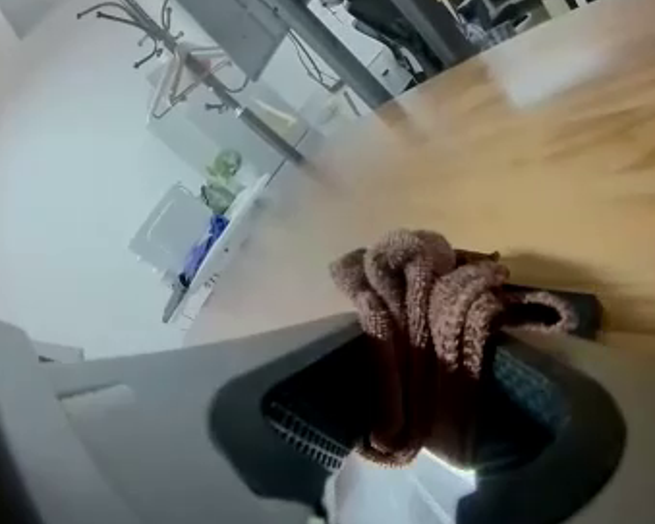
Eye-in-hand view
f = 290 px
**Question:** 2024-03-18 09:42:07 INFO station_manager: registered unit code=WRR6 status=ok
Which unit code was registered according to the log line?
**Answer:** The registered unit code is WRR6.

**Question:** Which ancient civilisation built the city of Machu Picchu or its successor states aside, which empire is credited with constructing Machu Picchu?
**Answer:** The Inca Empire is credited with constructing Machu Picchu.

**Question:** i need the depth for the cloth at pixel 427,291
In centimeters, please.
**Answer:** Approx. 8.6 centimeters

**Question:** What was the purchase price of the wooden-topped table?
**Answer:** Cannot be determined.

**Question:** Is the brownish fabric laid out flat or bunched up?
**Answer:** The brownish fabric is bunched up.

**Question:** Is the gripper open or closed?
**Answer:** The gripper appears to be closed on an item, although its fingertips are not fully visible.

